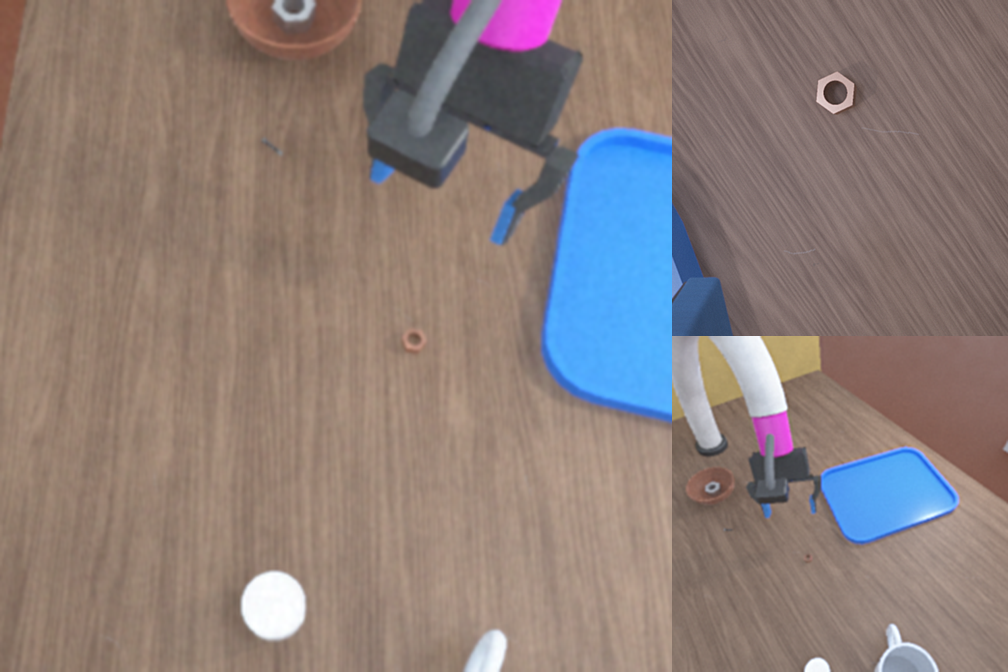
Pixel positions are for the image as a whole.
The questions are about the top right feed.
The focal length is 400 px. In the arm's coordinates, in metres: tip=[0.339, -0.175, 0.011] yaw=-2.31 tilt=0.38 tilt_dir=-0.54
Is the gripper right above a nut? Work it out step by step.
Nut: at (825, 87)
Spot straight below the gripper: (901, 238)
Offset right in the picture: about -0.033 m
Offset up in the picture: about 0.070 m
Picture right, in the arm's axes = (cos(yaw), sin(yaw)) = (cos(-2.31), sin(-2.31)) = (-0.674, -0.739)
Picture up, in the arm's axes = (-sin(yaw), cos(yaw)) = (0.739, -0.674)
Move = offset right * picture right + offset up * picture up = -0.033 * (-0.674, -0.739) + 0.070 * (0.739, -0.674) = (0.074, -0.023) m
Goal = tip + move = (0.339, -0.175) + (0.074, -0.023) = (0.413, -0.198) m
Distance to move = sqrt(0.074^2 + (-0.023)^2) = 0.077 m
Lined up (within 0.02 m)? 0.077 >= 0.02, so no
